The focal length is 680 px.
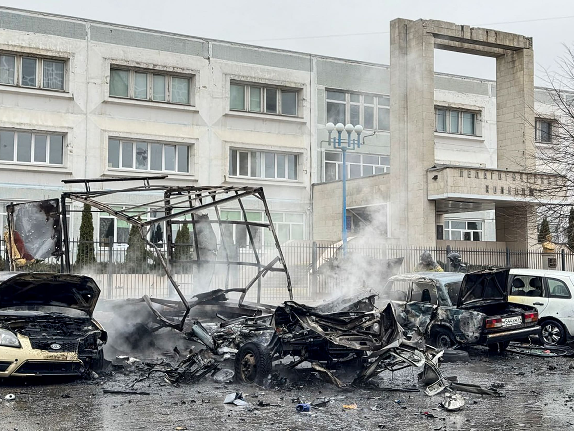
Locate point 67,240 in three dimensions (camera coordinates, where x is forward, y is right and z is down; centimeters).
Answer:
(1407, -449, 52)

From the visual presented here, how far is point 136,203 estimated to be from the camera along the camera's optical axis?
32460mm

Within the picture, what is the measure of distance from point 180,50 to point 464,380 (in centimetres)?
2627

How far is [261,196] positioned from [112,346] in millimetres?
3801

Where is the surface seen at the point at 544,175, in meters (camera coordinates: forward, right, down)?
(24.22, 9.16, -1.41)

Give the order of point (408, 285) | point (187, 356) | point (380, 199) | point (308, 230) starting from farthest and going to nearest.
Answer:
1. point (308, 230)
2. point (380, 199)
3. point (408, 285)
4. point (187, 356)

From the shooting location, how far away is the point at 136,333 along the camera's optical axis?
11.6 metres

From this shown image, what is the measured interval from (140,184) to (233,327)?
73.2ft

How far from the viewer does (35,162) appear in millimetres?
30256

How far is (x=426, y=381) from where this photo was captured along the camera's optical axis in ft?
30.0

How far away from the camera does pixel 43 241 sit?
14286mm

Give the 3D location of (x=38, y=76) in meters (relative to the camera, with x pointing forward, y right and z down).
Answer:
(30.49, -11.04, -6.18)

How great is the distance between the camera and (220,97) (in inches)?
1334

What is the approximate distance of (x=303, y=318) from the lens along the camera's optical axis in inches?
375

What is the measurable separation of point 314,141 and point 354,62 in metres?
5.04

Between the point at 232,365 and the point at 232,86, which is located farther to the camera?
the point at 232,86

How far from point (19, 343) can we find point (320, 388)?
410cm

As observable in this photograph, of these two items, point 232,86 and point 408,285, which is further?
point 232,86

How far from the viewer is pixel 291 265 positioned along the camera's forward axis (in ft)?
73.3

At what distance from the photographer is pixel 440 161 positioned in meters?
40.1

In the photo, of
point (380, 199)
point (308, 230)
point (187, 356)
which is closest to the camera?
point (187, 356)

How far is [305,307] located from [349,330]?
2.28ft

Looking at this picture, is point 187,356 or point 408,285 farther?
point 408,285
